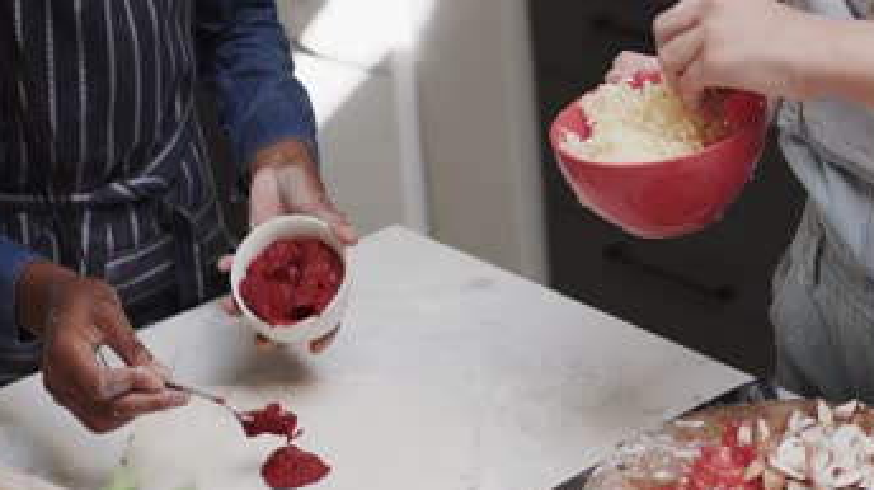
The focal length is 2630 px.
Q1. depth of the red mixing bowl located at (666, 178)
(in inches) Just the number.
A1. 90.1

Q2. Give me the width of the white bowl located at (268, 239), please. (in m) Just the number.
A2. 0.124

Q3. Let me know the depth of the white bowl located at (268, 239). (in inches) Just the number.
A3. 102.2

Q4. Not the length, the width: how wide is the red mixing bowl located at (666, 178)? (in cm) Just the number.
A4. 16.3

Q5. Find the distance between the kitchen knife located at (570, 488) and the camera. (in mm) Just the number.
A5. 2361

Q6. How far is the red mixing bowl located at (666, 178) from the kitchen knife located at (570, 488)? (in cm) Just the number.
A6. 29.4

